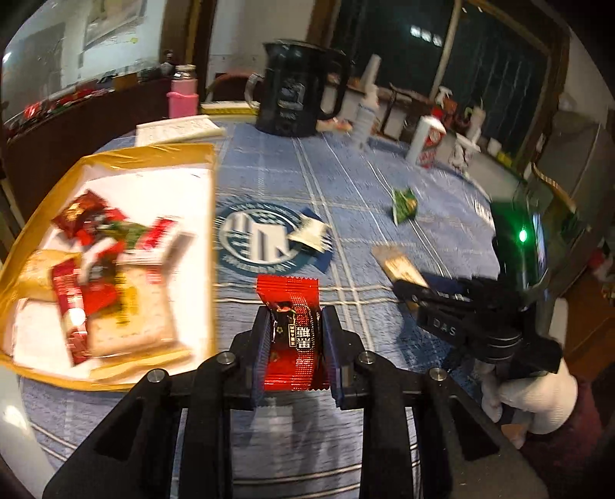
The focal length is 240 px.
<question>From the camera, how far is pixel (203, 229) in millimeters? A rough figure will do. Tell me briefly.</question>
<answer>233 mm from the camera.</answer>
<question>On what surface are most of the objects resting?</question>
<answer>They are resting on a table covered with a blue patterned cloth.</answer>
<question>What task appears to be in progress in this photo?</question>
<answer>Packaged items appear to be being picked up and sorted with grippers.</answer>
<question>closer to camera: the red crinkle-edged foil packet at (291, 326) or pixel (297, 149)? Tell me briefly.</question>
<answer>The red crinkle-edged foil packet at (291, 326), I think.</answer>
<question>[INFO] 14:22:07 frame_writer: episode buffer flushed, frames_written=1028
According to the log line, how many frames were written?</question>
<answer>1028 frames</answer>
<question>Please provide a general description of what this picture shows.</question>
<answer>The picture shows a black gripper holding a red packet above a blue cloth-covered table, with a box of assorted packaged items on the left and a second black gripper device held by a gloved hand on the right.</answer>
